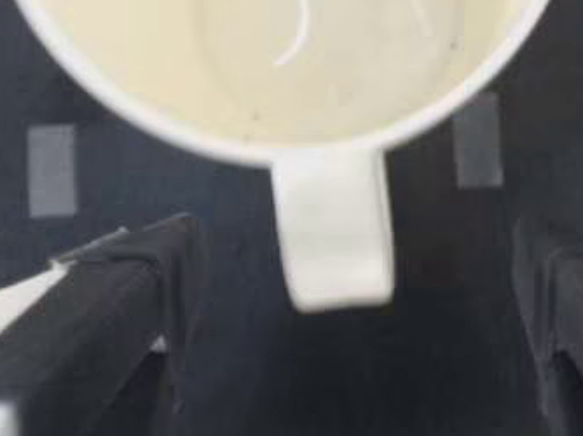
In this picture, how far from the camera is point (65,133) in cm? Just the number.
23.7

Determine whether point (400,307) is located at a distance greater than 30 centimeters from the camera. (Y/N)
N.

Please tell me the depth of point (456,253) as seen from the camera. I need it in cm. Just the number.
22.7

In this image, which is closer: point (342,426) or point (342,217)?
point (342,217)

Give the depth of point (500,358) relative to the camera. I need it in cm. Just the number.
22.5

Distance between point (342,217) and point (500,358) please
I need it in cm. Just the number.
8.7

